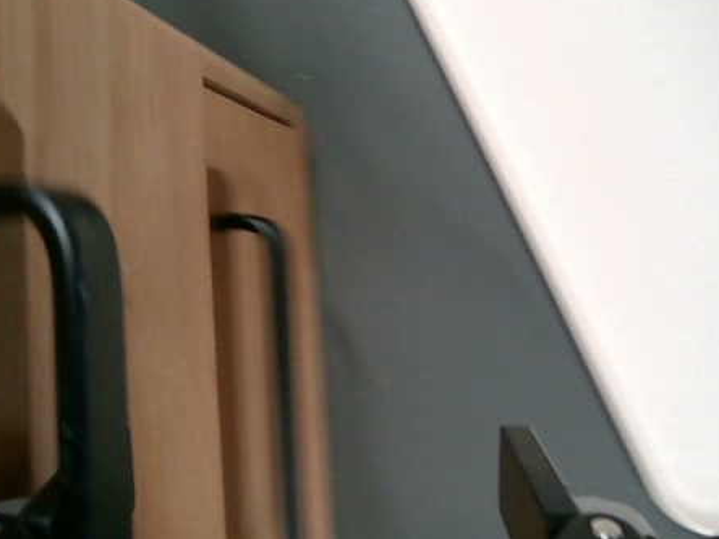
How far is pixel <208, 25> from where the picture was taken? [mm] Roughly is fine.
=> 411 millimetres
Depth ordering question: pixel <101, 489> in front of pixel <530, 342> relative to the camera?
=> Yes
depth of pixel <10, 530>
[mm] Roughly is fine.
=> 104 millimetres
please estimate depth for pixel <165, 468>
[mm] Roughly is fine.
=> 197 millimetres
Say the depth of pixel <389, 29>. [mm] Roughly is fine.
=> 379 millimetres
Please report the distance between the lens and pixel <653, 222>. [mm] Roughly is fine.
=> 344 millimetres
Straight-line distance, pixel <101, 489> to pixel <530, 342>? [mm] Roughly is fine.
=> 281 millimetres
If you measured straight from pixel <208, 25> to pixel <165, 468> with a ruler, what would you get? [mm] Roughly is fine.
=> 316 millimetres
